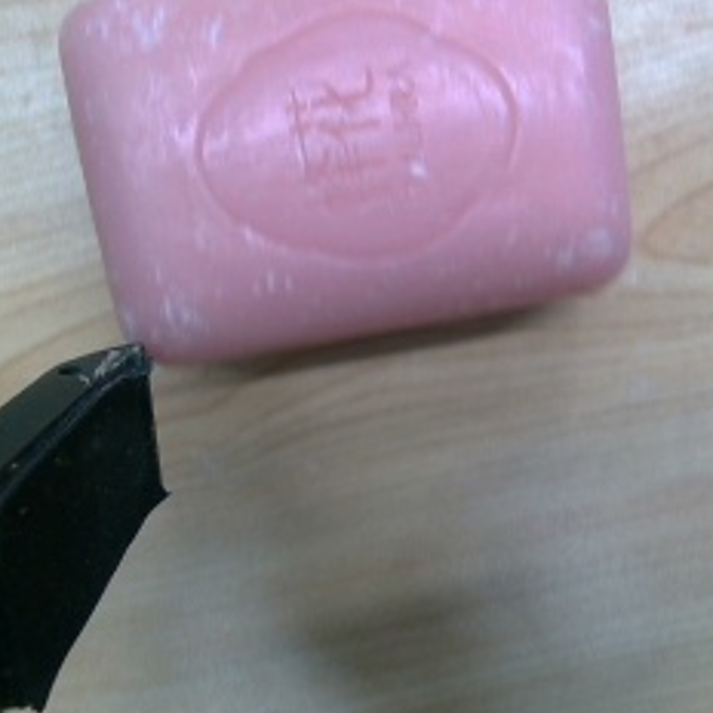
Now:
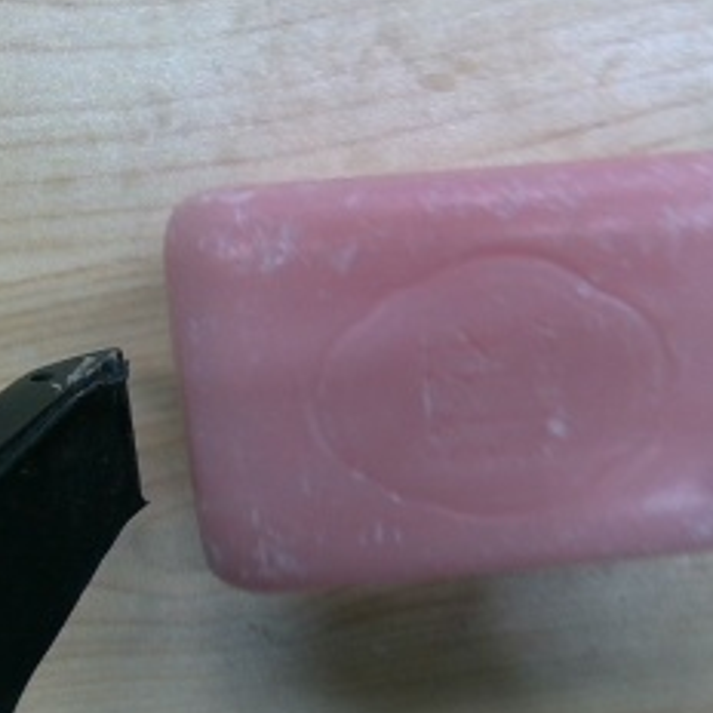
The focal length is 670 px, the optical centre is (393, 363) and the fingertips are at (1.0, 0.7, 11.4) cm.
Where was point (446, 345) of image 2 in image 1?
[311, 102]
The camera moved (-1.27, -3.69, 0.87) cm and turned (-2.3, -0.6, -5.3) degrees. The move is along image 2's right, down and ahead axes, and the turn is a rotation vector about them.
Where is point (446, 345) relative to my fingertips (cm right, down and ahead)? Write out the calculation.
Match in image 1: (311, 102)
Lens distortion: small
Corrected for the turn = (311, 102) rotated by (2.3, 0.6, 5.3) degrees = (343, 65)
Disparity in y = 65 - 345 = -280 px
Pixels from centre = 65 - 363 = -298 px
Depth = (focal length * move down - pixels from centre * move ahead) / disparity = (670 * (-3.69) - (-298) * 0.87) / (-280) = (-2472.3 - (-259.26)) / (-280) = -2213.04 / (-280) = 7.9 cm
Right of the camera = (x - centre x) * depth / focal length = (446 - 393) * 7.9 / 670 = 0.6 cm
Down from the camera = (y - centre y) * depth / focal length = (345 - 363) * 7.9 / 670 = -0.2 cm
Offset = (right, down, depth) - fingertips = (0.6, -0.2, 7.9) - (1.0, 0.7, 11.4) = (-0.4, -0.9, -3.5) cm
Is that point where the fingertips would close? no
